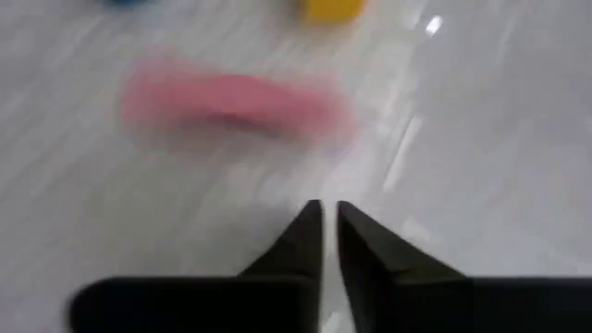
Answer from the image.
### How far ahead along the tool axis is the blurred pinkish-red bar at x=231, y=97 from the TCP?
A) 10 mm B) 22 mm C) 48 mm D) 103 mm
C

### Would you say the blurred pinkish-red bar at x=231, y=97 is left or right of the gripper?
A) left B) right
A

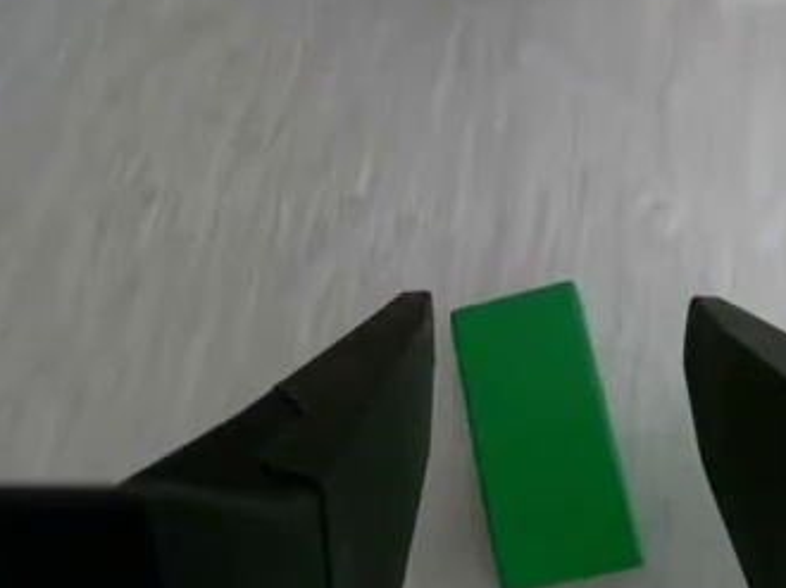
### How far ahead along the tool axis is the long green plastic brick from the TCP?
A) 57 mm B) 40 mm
B

